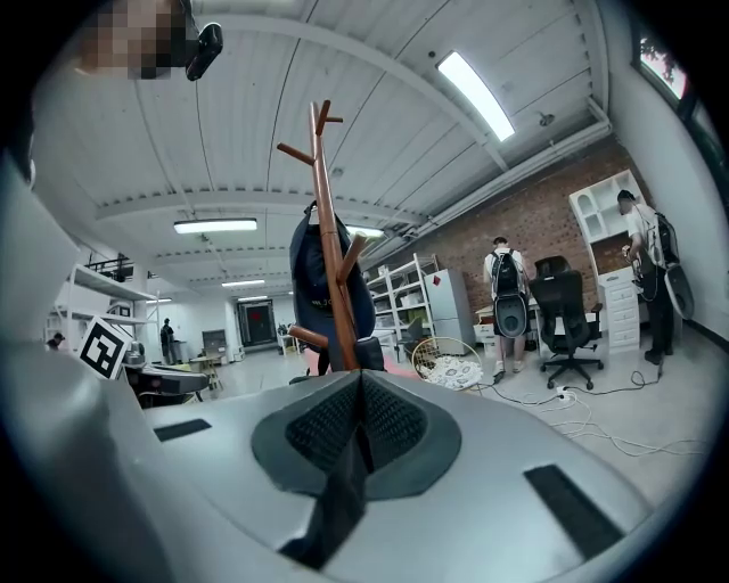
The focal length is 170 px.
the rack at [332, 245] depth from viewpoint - 30.0 cm
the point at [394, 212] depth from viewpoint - 308.5 cm
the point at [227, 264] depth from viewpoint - 368.3 cm
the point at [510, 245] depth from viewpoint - 220.1 cm
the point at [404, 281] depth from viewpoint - 412.7 cm
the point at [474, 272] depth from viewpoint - 278.6 cm
